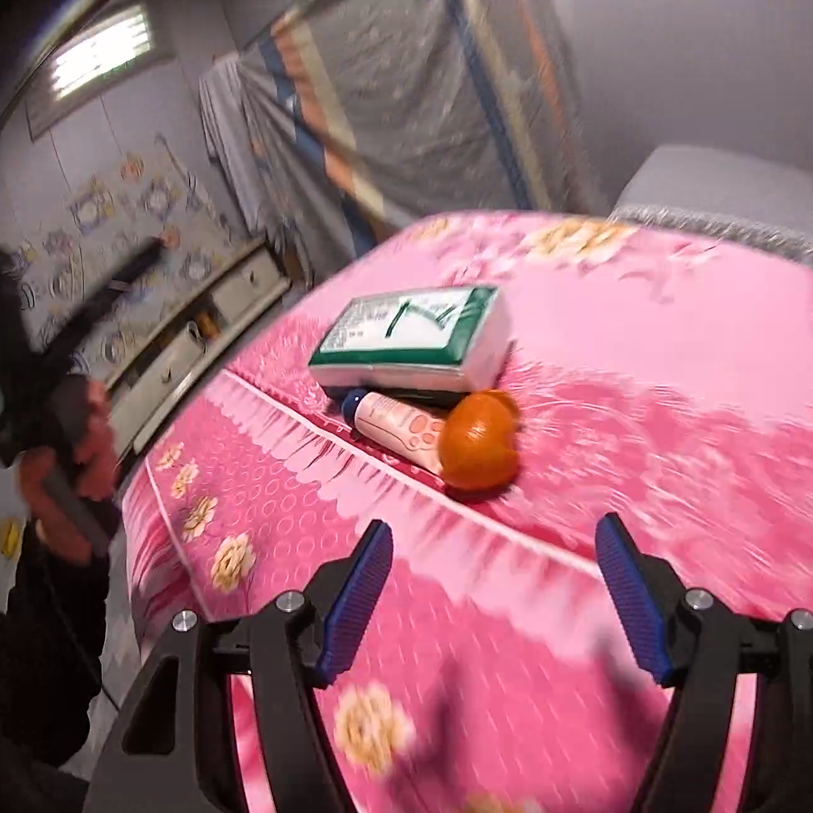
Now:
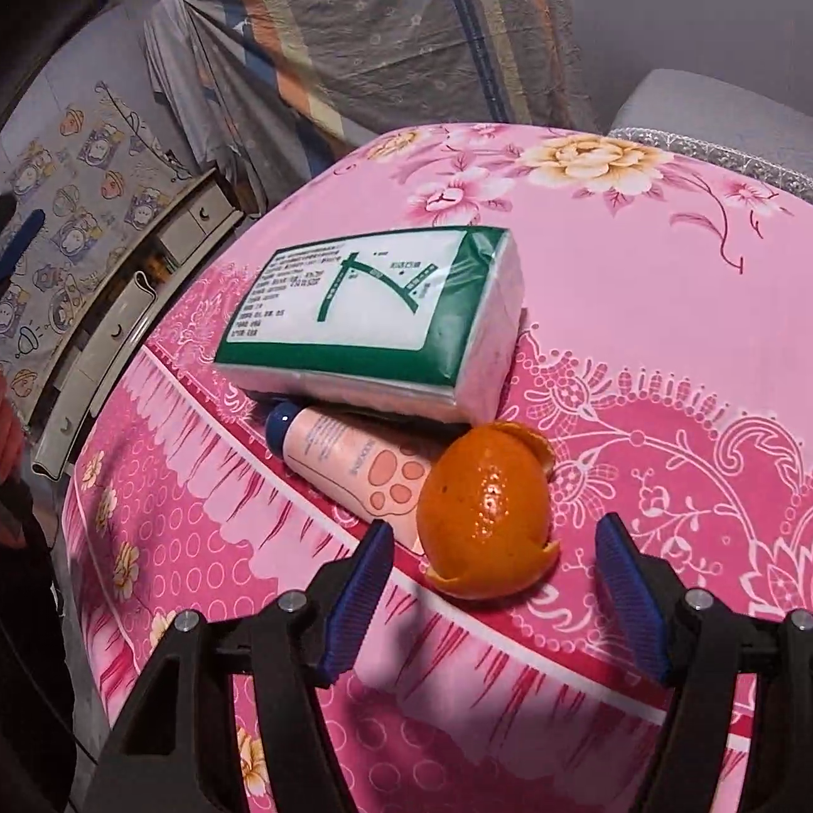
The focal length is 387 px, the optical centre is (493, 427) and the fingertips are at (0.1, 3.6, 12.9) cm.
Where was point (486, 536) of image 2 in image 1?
[475, 451]
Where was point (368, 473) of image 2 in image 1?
[409, 426]
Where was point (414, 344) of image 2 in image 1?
[441, 345]
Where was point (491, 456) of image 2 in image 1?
[480, 407]
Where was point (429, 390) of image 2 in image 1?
[447, 368]
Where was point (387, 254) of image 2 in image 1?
[427, 300]
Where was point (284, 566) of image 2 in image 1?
[342, 492]
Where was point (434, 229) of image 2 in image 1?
[456, 288]
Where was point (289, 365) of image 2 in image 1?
[365, 362]
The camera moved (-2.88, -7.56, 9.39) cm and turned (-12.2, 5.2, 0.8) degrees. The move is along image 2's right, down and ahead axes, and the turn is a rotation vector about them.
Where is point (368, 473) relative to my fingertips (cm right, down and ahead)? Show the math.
Match in image 1: (409, 426)
Lens distortion: small
With the camera's turn undone = (409, 426) rotated by (12.2, -5.2, -0.8) degrees = (368, 343)
Shift in y = 343 - 473 = -130 px
Pixels from centre = 343 - 427 = -84 px
Depth = (focal length · move down - pixels from centre · move ahead) / shift = (387 · (-7.56) - (-84) · 9.39) / (-130) = (-2925.72 - (-788.76)) / (-130) = -2136.96 / (-130) = 16.4 cm
Right of the camera ≈ -5.6 cm
Down from the camera ≈ 2.0 cm
Offset = (right, down, depth) - fingertips = (-5.6, 2.0, 16.4) - (0.1, 3.6, 12.9) = (-5.7, -1.6, 3.5) cm
Would closing now pinch that exact spot? no
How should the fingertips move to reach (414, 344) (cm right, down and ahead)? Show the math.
Match in image 1: (441, 345)
Lens distortion: small
With the camera's turn undone = (441, 345) rotated by (12.2, -5.2, -0.8) degrees = (398, 252)
Shift in y = 252 - 344 = -92 px
Pixels from centre = 252 - 427 = -175 px
Depth = (focal length · move down - pixels from centre · move ahead) / shift = (387 · (-7.56) - (-175) · 9.39) / (-92) = (-2925.72 - (-1643.25)) / (-92) = -1282.47 / (-92) = 13.9 cm
Right of the camera = (x - centre x) · depth / focal length = (414 - 493) · 13.9 / 387 = -2.8 cm
Down from the camera = (y - centre y) · depth / focal length = (344 - 427) · 13.9 / 387 = -3.0 cm
Offset = (right, down, depth) - fingertips = (-2.8, -3.0, 13.9) - (0.1, 3.6, 12.9) = (-2.9, -6.6, 1.0) cm
Would closing now pinch that exact spot? no
